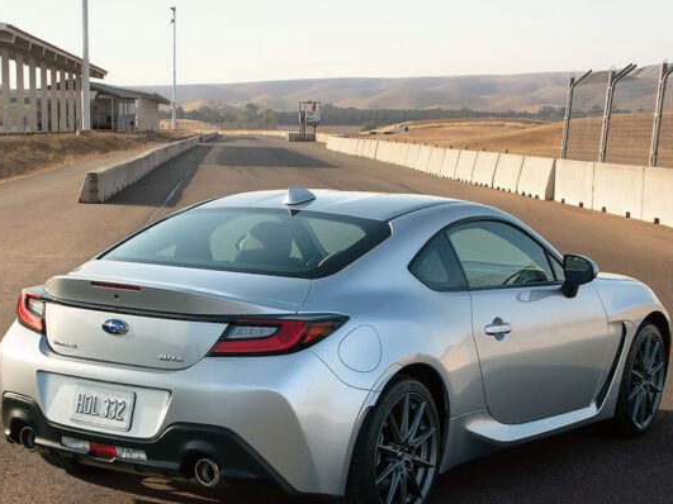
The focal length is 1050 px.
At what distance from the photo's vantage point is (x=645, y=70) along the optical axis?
23671mm

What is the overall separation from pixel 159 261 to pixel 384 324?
3.76 feet

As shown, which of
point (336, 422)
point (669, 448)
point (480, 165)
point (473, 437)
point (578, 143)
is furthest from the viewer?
point (480, 165)

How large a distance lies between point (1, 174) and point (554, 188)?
20.7 metres

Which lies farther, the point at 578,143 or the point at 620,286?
the point at 578,143

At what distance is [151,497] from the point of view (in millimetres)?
4929

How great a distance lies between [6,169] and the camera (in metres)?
39.0

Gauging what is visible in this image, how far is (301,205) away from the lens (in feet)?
17.3

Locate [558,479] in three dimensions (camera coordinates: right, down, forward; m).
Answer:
(1.13, 1.16, 5.36)

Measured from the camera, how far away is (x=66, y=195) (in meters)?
25.1

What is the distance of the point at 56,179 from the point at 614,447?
28015mm

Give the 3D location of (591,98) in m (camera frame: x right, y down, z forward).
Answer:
(6.61, -4.00, 27.52)

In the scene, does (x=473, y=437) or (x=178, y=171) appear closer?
(x=473, y=437)

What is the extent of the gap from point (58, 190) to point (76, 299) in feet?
76.4

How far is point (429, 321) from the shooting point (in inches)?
182

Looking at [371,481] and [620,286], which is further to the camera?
[620,286]

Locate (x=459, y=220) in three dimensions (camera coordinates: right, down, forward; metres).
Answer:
(0.62, -0.16, 5.32)

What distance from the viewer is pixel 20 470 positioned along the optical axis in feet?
17.3

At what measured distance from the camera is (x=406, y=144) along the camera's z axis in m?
49.2

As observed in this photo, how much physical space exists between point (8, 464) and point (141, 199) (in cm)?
1970

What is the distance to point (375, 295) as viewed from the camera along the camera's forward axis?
4.47 m

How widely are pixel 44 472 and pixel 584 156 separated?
23.5 metres

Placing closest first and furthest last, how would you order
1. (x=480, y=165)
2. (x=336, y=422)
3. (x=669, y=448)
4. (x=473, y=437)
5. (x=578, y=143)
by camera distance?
(x=336, y=422) → (x=473, y=437) → (x=669, y=448) → (x=578, y=143) → (x=480, y=165)
